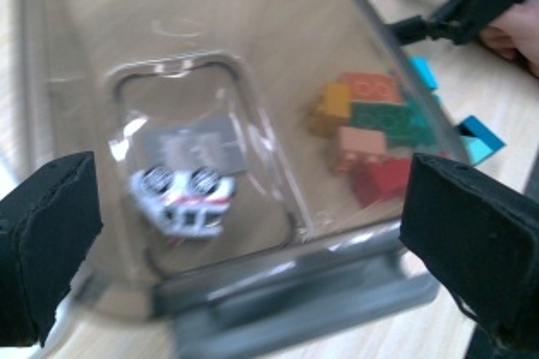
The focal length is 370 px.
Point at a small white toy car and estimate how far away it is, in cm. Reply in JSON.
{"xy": [184, 198], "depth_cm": 22.1}
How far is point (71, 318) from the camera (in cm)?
22.3
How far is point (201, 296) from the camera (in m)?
0.13
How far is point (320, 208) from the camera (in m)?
0.26
